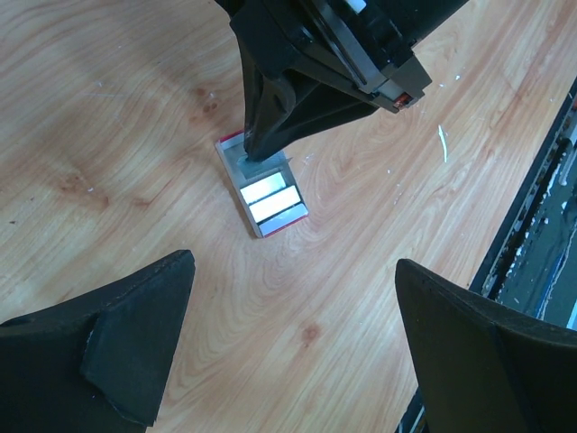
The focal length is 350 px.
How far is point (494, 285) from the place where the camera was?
0.349 metres

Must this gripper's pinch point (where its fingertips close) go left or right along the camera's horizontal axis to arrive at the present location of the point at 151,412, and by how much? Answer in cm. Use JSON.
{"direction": "left", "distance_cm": 4.4}

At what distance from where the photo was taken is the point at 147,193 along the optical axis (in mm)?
204

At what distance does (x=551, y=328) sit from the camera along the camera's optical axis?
0.079 meters

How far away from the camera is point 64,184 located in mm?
185

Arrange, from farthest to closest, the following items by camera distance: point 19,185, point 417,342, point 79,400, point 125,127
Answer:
1. point 125,127
2. point 19,185
3. point 417,342
4. point 79,400

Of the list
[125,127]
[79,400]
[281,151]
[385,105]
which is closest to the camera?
[79,400]

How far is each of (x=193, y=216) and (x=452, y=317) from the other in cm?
16.2

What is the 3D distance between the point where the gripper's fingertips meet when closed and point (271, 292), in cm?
9.4

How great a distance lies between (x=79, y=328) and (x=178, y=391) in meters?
0.155

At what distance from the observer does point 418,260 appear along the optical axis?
0.300 metres

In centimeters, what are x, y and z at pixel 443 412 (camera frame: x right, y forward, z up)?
(4.2, 9.9, -5.5)

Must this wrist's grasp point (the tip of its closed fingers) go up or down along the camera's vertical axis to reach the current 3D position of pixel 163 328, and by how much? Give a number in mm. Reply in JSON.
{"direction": "down", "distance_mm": 18}

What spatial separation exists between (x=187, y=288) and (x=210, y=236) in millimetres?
76

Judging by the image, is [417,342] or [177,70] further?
[177,70]

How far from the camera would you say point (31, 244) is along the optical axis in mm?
177

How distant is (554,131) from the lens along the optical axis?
1.359 feet

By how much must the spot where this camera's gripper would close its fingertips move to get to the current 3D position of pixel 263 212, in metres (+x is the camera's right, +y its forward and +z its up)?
(-0.019, 0.079, 0.023)

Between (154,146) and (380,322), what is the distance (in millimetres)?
207

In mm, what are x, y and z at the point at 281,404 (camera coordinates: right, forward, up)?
(-8, 235, -124)

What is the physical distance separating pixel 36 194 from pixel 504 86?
42.5 cm

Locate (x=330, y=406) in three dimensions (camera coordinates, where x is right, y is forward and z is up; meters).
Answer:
(0.026, 0.252, -0.135)

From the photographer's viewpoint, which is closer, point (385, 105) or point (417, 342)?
point (417, 342)

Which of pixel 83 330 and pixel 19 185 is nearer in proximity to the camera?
pixel 83 330

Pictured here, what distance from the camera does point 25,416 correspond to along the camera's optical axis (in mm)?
63

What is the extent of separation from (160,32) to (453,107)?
260 millimetres

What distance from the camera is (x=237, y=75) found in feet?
0.765
